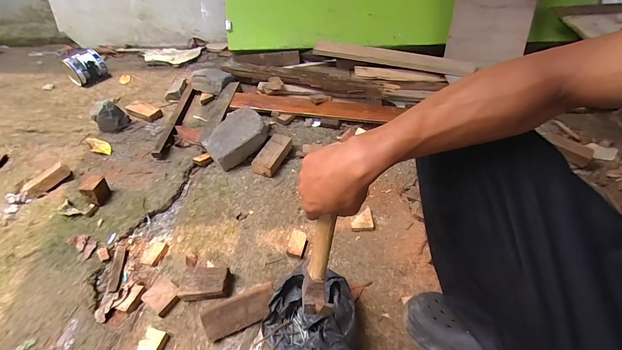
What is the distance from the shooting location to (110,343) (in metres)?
0.587

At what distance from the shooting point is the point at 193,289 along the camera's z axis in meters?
0.610

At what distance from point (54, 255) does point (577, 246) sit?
1.019 meters

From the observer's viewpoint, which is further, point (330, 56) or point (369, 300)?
point (330, 56)

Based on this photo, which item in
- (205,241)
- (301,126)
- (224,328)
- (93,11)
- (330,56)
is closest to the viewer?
(224,328)

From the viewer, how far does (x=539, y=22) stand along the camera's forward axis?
1.267 meters

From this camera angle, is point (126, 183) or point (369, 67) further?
point (369, 67)

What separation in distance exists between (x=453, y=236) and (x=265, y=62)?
1095 millimetres

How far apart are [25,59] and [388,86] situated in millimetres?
1681

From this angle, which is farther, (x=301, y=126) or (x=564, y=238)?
(x=301, y=126)

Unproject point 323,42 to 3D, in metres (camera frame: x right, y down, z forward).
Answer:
(0.051, -0.518, 1.154)

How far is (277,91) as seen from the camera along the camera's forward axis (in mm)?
1088

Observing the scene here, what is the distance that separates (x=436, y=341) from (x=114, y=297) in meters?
0.668

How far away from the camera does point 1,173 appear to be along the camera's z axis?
36.01 inches

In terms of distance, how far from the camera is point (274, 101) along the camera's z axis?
3.516 ft

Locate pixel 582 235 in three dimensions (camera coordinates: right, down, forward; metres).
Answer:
(0.318, 0.071, 0.345)

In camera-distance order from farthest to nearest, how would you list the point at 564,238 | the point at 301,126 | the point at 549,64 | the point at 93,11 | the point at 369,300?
the point at 93,11 > the point at 301,126 > the point at 369,300 > the point at 564,238 > the point at 549,64

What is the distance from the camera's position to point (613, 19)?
3.895 ft

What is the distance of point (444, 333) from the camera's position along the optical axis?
0.517 m

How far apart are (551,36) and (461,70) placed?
553mm

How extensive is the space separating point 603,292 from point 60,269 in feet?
3.231

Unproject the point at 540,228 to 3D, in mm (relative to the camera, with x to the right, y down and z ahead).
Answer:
(277, 64, 355)

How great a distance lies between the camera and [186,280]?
0.619 meters
